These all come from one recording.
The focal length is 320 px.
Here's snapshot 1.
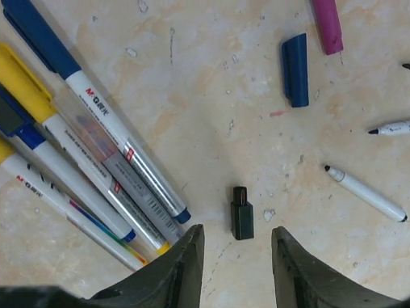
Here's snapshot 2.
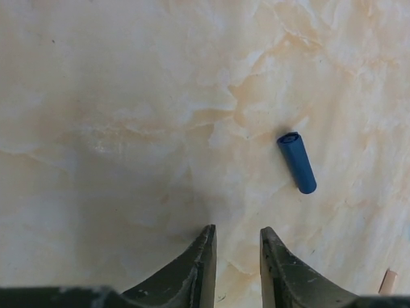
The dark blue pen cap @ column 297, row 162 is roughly 12 mm across.
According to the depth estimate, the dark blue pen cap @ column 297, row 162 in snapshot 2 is 171 mm from the camera.
